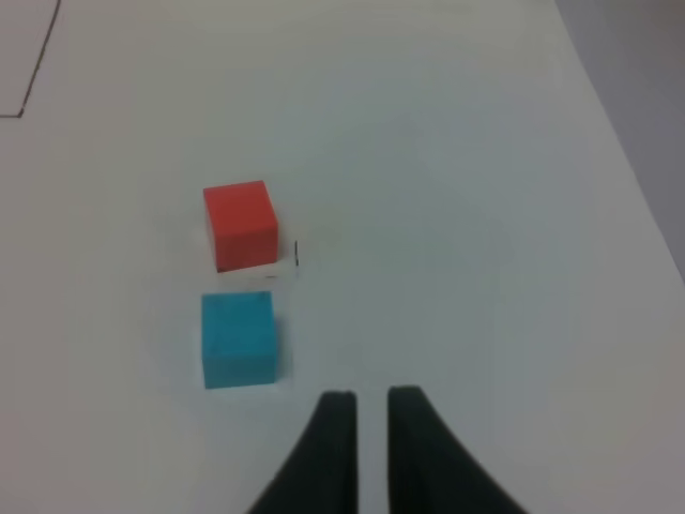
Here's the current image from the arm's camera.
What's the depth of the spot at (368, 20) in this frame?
about 63.0 centimetres
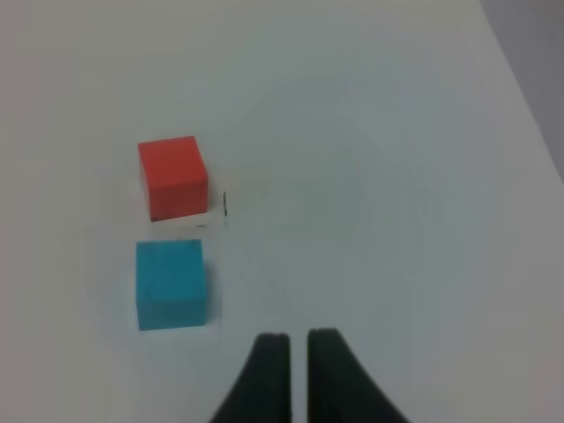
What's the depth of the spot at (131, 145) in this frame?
about 46.6 centimetres
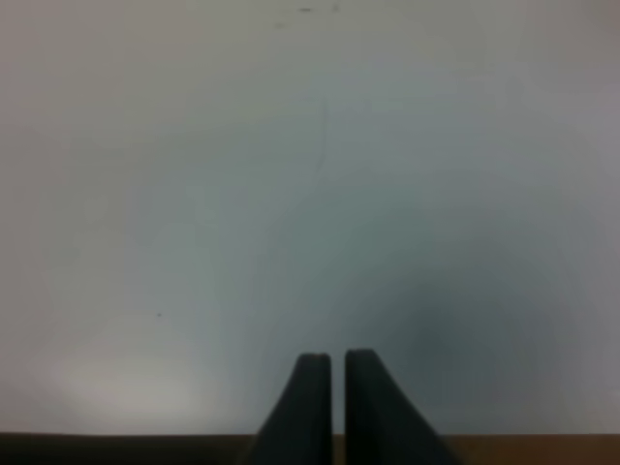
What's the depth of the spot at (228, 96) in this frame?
about 32.6 centimetres
